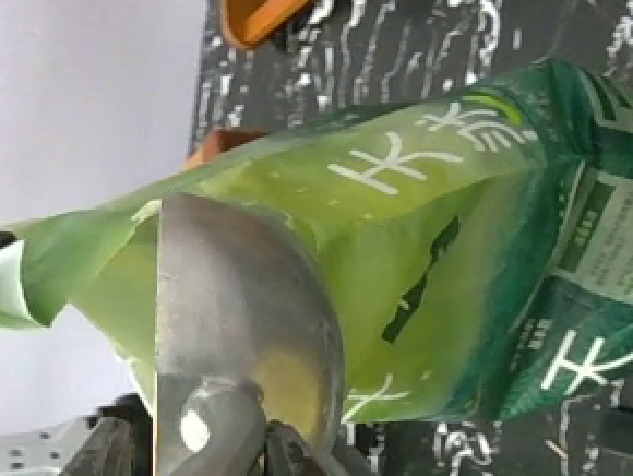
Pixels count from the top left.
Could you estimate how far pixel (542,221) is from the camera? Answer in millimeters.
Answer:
Its depth is about 277 millimeters.
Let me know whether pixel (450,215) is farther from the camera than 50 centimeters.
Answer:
No
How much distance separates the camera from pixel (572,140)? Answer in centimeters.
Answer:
Pixel (572,140) sits about 28 centimeters away.
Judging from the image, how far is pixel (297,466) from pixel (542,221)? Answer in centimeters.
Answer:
My estimate is 18 centimeters.
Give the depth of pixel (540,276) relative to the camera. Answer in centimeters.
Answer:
It's roughly 29 centimeters from the lens.
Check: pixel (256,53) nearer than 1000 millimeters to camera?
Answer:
Yes
